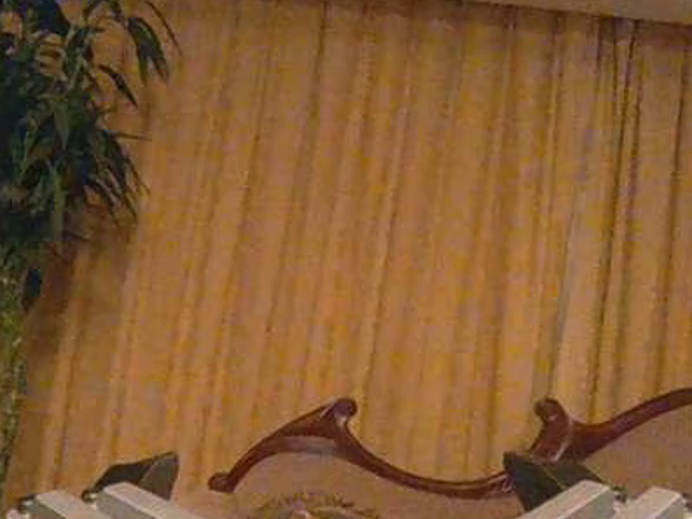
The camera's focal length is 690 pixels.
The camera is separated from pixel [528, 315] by 2.42 metres.
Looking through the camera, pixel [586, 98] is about 2.54 metres away.
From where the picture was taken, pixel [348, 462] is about 1.86 metres away.
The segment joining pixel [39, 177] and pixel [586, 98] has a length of 1.86 metres.
